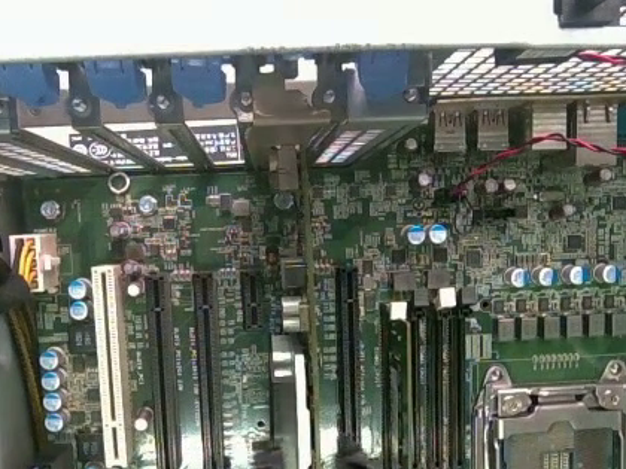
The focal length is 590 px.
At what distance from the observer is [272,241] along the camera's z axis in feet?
0.840

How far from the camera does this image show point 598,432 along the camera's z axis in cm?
26.7

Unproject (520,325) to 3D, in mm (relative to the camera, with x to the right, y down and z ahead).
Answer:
(92, 41, 264)

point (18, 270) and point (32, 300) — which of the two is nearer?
point (18, 270)

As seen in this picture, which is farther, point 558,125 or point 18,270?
point 558,125

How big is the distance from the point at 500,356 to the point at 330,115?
0.164 meters

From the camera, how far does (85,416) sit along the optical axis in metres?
0.248

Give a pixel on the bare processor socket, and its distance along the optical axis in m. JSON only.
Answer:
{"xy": [558, 466], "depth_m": 0.266}

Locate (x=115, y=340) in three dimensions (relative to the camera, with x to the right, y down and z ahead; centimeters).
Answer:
(-8.3, 4.4, 23.9)

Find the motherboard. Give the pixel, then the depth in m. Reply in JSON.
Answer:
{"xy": [522, 221], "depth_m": 0.266}

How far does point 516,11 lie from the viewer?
11.0cm

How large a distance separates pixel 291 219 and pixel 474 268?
0.084 metres

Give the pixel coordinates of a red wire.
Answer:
(593, 146)

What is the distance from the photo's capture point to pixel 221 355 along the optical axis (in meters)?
0.254

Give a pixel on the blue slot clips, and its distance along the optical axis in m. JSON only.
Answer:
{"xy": [112, 81], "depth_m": 0.133}

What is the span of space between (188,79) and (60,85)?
32mm

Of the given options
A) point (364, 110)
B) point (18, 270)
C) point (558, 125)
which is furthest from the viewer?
point (558, 125)

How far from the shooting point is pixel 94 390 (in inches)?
9.77

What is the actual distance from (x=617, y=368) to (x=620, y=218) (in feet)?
0.225

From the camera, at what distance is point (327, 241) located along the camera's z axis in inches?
10.17

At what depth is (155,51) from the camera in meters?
0.104
